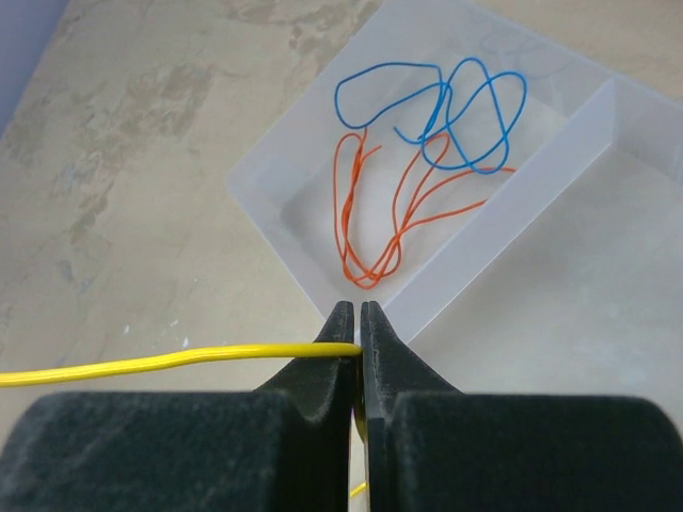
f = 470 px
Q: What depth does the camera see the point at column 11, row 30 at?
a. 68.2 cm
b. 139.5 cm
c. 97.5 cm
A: a
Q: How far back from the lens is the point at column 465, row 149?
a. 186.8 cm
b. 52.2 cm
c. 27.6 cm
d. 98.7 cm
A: c
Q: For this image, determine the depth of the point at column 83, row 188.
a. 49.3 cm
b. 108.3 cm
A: a
